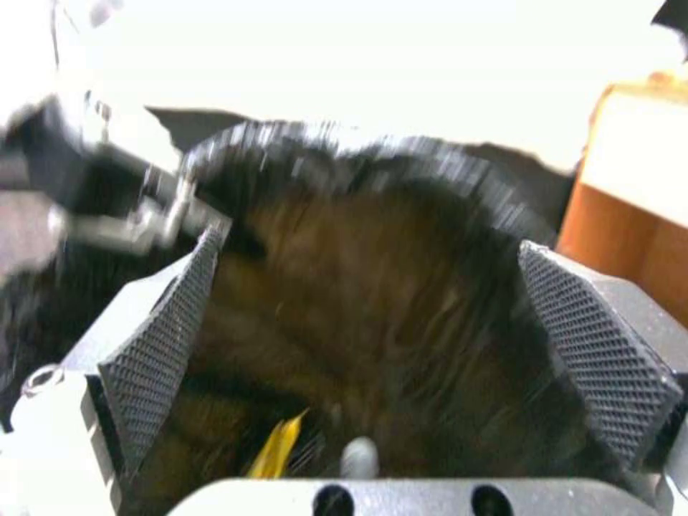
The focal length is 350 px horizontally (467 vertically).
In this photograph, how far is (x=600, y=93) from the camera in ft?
2.33

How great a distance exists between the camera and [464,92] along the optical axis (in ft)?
2.15

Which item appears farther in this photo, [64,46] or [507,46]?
[507,46]

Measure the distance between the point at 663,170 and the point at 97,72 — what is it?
36.72 inches

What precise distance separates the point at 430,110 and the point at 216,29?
0.37m

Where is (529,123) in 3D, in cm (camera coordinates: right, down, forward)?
(36.5, -20.3, 68.9)

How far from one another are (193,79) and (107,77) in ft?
0.37

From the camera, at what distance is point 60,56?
46.6 centimetres

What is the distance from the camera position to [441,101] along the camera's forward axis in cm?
64.8

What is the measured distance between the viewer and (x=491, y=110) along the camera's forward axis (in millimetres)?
672

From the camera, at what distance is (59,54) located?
1.523ft

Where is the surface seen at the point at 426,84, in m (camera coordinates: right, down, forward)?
(0.147, -0.239, 0.630)

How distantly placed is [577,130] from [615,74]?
4.18 inches

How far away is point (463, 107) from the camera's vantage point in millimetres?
661

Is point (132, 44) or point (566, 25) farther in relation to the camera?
point (566, 25)

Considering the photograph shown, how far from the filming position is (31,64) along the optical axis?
1.525 feet

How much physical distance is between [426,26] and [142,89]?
17.71 inches

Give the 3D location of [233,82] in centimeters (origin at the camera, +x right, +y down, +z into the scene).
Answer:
(-17.2, -20.6, 53.5)

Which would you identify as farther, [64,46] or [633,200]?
[633,200]

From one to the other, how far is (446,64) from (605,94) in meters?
0.36

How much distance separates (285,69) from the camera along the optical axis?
0.55m
